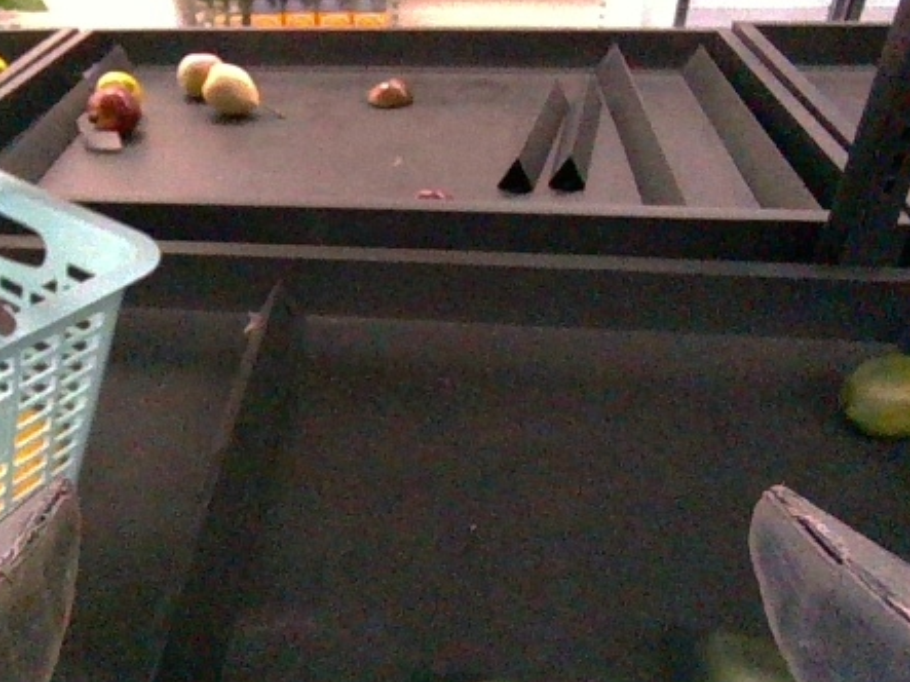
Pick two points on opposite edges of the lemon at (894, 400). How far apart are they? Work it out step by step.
Real size ~ 7.2 cm
Endpoints: (894, 354), (894, 436)
Size in the image = 436 - 354 = 82 px
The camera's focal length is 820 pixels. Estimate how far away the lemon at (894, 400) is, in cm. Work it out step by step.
Depth = focal length * real size / size in the image = 820 * 7.2 / 82 = 72.0 cm
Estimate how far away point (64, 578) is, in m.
0.093
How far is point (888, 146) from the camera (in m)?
0.732
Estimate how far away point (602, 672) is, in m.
0.518
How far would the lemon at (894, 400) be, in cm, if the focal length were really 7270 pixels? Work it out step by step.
Depth = focal length * real size / size in the image = 7270 * 7.2 / 82 = 638.3 cm
